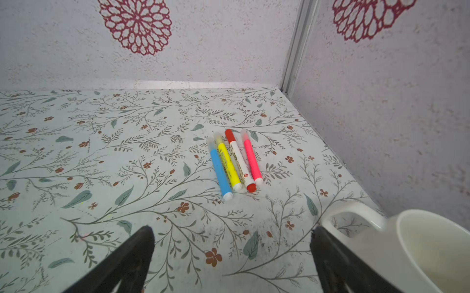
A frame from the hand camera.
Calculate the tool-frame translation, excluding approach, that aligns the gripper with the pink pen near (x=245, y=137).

right 1.1 in, down 2.3 in

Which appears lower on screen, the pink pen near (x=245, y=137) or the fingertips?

the fingertips

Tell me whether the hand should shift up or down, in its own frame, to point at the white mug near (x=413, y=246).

down

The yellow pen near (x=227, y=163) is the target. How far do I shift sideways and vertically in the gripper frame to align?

left 0.3 in, down 2.8 in

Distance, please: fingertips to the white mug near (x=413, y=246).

8.3 in

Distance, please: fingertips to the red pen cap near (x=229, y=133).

10.2 in

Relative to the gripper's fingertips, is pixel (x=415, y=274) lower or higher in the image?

lower

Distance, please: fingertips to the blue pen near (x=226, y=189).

6.0 in

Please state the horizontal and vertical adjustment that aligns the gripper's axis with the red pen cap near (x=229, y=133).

left 0.2 in, down 2.0 in

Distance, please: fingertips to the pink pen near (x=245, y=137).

10.1 in

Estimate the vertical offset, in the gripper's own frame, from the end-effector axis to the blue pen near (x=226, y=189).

down 3.3 in

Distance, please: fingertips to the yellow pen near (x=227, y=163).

7.6 in

